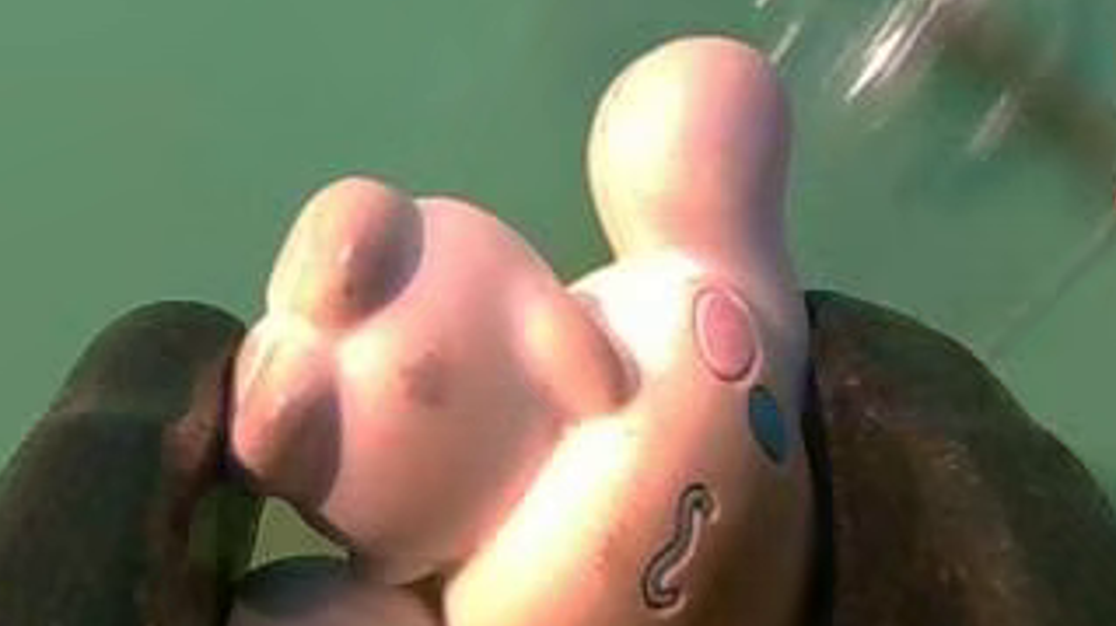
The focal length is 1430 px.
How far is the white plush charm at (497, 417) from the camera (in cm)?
8.6
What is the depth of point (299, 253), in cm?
8.5
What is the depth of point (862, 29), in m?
0.12
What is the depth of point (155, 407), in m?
0.08
